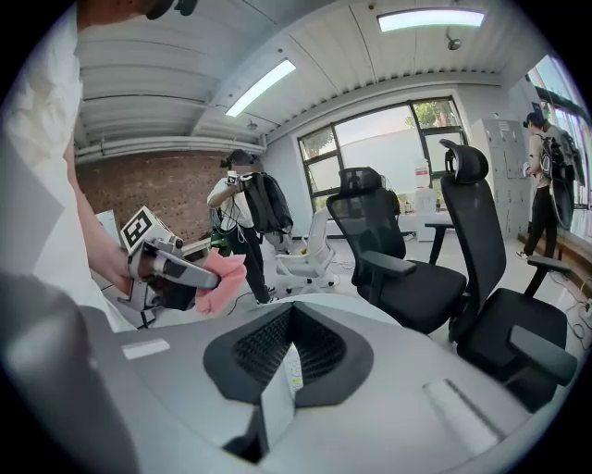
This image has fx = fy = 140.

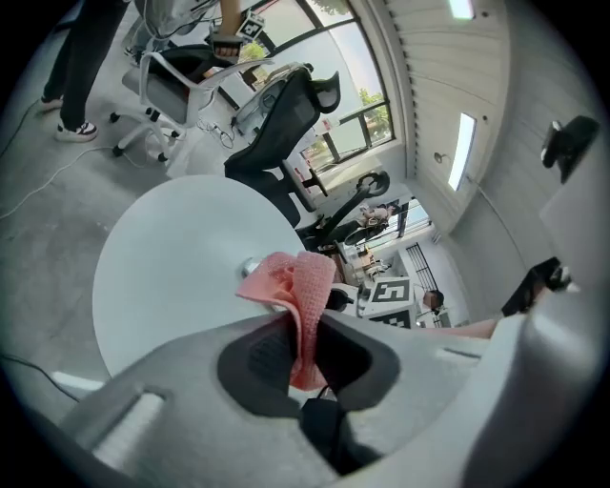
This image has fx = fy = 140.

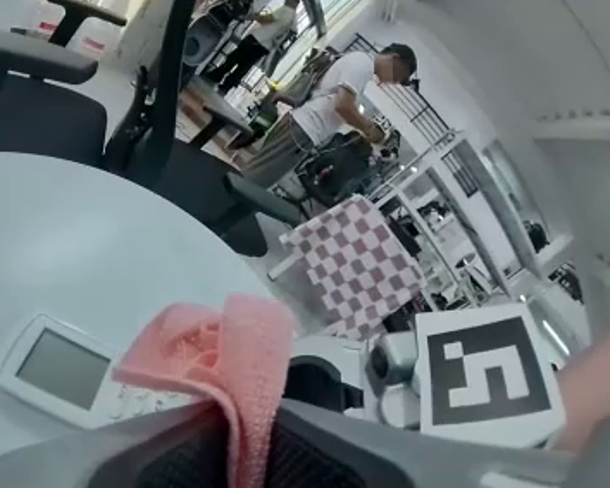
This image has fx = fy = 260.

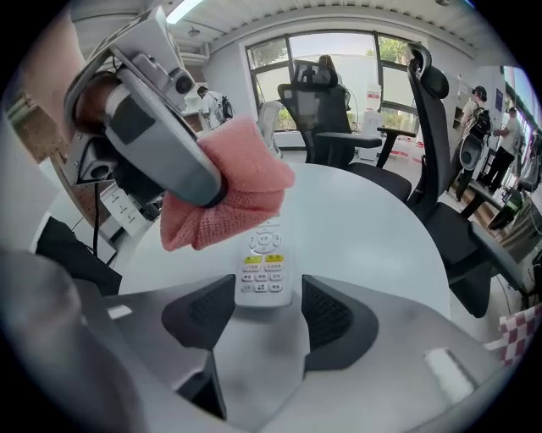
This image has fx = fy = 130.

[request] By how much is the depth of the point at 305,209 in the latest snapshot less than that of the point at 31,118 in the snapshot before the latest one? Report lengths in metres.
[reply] 0.19 m
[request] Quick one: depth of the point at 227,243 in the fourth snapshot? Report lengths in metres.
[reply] approximately 0.16 m
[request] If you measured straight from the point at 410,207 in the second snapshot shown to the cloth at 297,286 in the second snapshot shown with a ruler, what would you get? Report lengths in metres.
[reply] approximately 5.27 m
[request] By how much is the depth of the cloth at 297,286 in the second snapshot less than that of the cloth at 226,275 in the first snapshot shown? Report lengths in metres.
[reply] 0.09 m
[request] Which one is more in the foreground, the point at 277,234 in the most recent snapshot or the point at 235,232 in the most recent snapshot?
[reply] the point at 235,232 in the most recent snapshot
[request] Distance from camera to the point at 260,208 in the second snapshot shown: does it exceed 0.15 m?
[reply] yes
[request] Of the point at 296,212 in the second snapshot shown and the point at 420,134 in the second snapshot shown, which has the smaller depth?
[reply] the point at 296,212 in the second snapshot shown
